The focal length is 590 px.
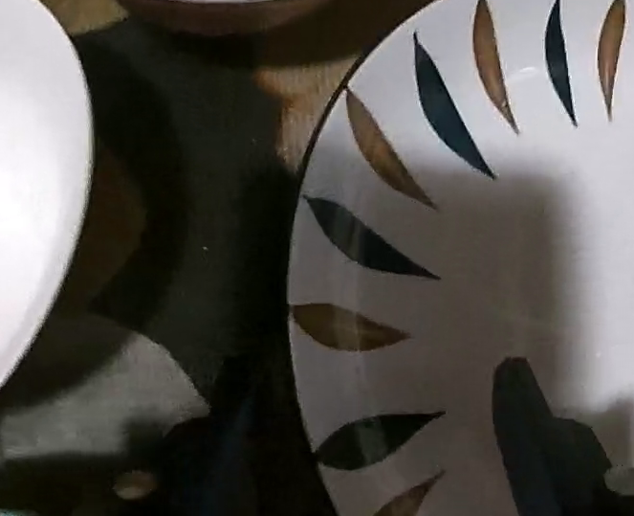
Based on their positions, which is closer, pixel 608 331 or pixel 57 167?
pixel 57 167

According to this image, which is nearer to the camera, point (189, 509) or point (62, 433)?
point (189, 509)

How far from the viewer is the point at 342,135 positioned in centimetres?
12.6

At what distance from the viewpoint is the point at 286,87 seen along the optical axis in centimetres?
15.8

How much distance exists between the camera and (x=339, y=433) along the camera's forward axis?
11.4 centimetres

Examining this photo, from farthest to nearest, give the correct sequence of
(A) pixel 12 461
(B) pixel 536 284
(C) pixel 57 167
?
1. (B) pixel 536 284
2. (A) pixel 12 461
3. (C) pixel 57 167

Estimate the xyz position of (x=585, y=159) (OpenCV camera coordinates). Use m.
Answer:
(0.077, -0.028, 0.156)

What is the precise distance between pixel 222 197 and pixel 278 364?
4.4cm

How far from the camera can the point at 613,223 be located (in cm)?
15.4

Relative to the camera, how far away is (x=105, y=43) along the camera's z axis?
157 mm

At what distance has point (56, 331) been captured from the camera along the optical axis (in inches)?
5.39

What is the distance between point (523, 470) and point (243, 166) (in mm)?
100

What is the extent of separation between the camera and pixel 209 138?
153 mm

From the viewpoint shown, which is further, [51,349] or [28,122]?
[51,349]

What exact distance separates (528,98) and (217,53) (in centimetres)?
9.0

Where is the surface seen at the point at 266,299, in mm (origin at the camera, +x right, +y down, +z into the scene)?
(-12, 10, 144)

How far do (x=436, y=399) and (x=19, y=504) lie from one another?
108 millimetres

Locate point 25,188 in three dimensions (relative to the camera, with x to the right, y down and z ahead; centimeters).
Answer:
(-6.4, -1.4, 11.7)

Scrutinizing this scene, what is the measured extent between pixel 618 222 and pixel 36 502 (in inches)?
6.88

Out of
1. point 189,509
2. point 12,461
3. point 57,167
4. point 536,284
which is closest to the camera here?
point 189,509

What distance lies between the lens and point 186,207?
148 mm

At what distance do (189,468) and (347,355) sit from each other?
0.154 ft

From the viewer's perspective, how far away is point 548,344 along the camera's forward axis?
0.14 meters
